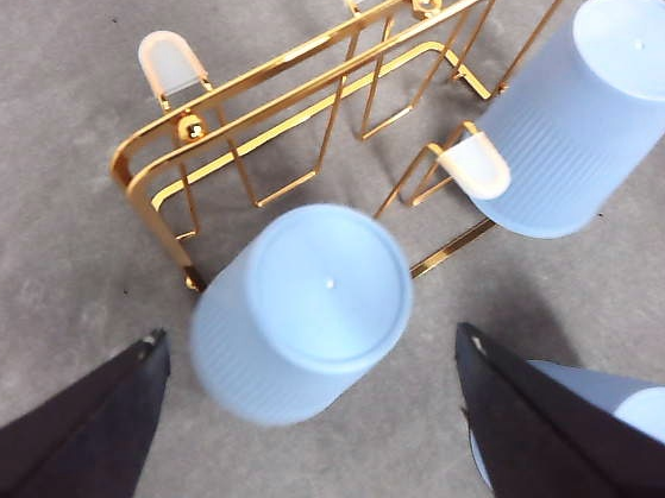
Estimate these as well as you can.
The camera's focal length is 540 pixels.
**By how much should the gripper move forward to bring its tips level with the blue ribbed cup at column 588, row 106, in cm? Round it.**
Roughly 12 cm.

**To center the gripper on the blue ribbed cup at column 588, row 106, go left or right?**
Right.

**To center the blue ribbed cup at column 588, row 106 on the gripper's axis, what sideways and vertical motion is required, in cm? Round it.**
11 cm to the right, 3 cm up.

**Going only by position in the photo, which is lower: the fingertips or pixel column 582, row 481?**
Pixel column 582, row 481.

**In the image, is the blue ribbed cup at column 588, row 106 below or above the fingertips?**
Above.

